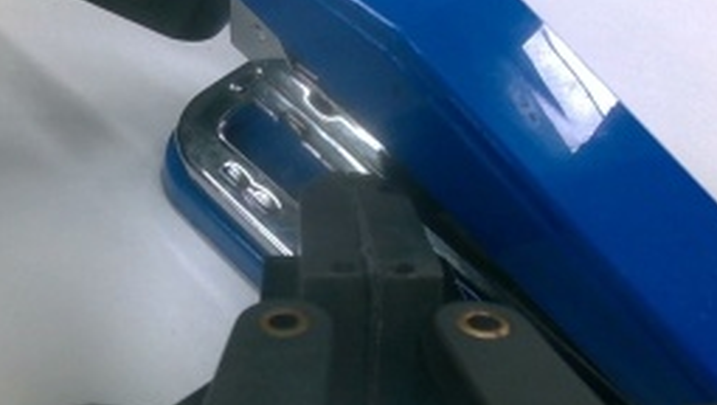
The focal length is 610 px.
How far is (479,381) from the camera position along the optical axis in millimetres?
56

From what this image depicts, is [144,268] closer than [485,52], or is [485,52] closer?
[485,52]

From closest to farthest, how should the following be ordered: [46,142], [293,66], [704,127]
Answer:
[293,66] < [46,142] < [704,127]

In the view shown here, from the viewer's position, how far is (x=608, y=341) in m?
0.08

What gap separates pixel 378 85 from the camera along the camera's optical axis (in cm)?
8.7

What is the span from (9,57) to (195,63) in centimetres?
4.8

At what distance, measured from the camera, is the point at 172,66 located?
151 mm

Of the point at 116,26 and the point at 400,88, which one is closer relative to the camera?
the point at 400,88

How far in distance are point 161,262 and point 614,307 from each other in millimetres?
82

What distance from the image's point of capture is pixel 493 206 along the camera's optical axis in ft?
0.28

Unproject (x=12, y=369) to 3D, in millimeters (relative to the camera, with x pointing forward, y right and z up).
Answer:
(106, -63, -31)

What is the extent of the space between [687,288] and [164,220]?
0.09m

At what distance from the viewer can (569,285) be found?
0.08 meters

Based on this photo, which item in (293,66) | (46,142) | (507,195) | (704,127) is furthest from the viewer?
(704,127)

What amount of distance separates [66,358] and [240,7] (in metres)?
0.07

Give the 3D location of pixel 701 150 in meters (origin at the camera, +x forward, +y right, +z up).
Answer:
(0.153, 0.080, 0.012)

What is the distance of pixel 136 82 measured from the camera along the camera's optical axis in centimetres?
14.7

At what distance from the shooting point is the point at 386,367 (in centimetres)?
7.1

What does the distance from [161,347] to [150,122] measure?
0.06m

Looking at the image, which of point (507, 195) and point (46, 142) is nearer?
point (507, 195)

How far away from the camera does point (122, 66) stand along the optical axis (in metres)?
0.15

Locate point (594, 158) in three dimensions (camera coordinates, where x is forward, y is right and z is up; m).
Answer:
(0.084, 0.031, 0.006)

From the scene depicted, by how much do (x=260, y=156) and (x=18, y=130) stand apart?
0.210 ft
